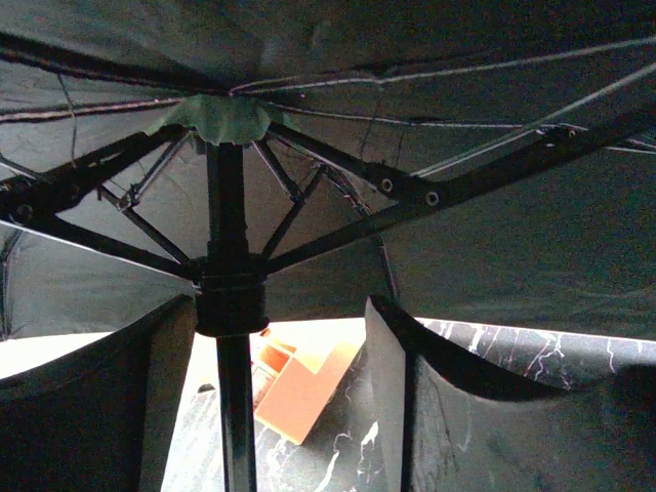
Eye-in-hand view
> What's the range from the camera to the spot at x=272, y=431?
About 590 millimetres
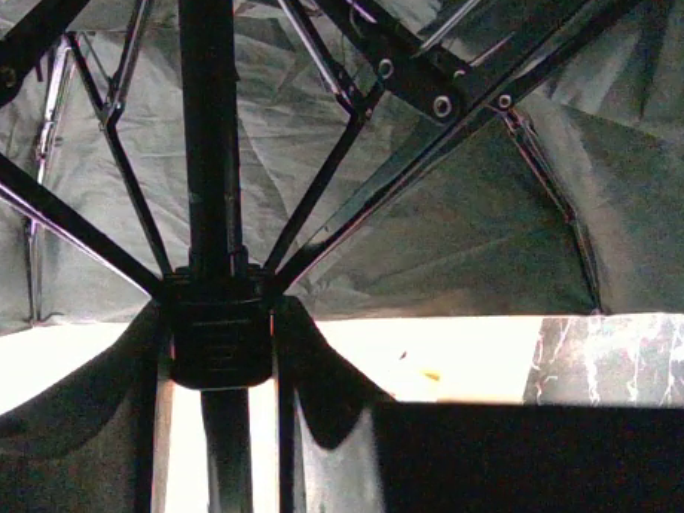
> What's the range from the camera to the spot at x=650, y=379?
About 513 millimetres
